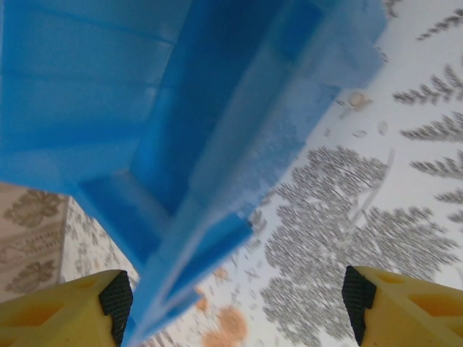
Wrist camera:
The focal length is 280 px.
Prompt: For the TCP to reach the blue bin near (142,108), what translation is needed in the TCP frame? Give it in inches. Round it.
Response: 3 in to the left, 1 in up, 7 in forward

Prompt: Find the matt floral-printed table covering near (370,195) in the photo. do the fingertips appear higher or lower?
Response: lower

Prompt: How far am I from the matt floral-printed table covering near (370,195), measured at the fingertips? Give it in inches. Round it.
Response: around 4 in

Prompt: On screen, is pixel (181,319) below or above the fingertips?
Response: below

